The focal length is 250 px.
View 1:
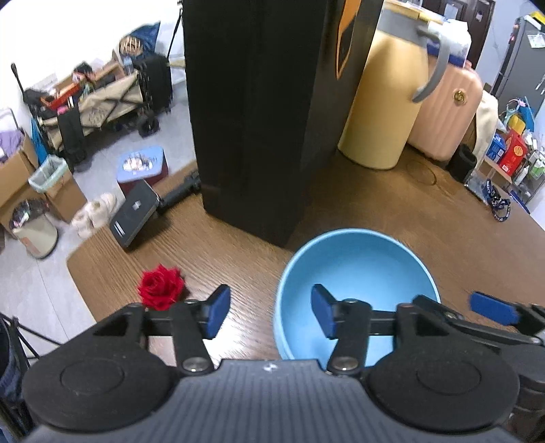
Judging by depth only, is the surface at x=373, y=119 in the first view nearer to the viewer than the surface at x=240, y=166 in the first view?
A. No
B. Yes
A
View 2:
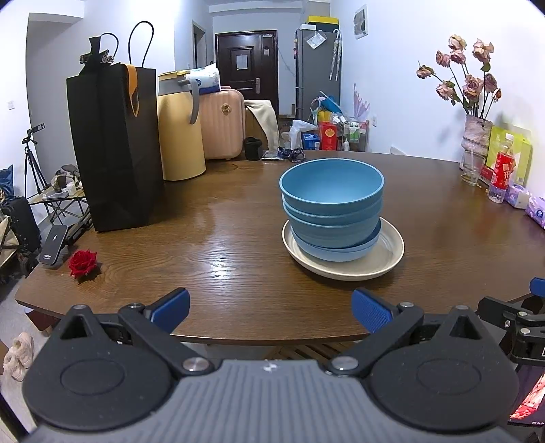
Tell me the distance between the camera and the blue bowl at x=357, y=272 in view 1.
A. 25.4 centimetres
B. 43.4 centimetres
A
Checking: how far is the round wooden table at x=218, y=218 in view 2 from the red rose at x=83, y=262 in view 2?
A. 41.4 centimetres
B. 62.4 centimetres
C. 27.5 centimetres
C
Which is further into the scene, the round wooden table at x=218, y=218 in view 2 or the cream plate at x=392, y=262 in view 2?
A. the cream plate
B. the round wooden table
B
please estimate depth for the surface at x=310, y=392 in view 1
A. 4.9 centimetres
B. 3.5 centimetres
A
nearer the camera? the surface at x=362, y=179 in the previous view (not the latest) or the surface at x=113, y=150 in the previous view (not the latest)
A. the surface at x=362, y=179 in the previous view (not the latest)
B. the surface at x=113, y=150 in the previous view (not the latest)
A
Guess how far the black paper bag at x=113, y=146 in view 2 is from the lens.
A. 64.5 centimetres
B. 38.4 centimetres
B
